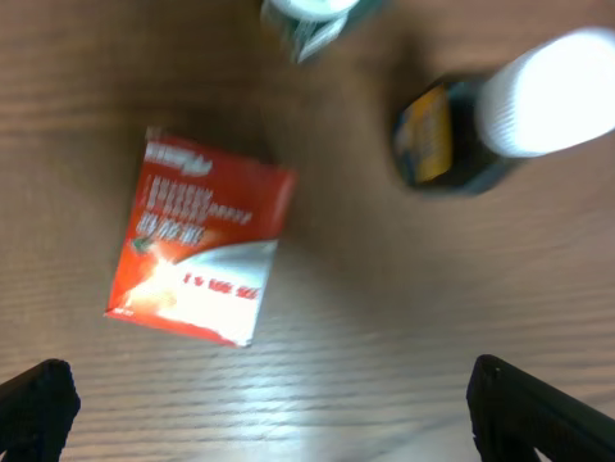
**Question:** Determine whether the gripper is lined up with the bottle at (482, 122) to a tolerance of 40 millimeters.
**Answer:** No.

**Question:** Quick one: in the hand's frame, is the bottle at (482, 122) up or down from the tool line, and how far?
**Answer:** Go 44 millimeters up.

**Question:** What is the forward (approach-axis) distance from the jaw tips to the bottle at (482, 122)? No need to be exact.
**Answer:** 69 millimeters from the fingertips.

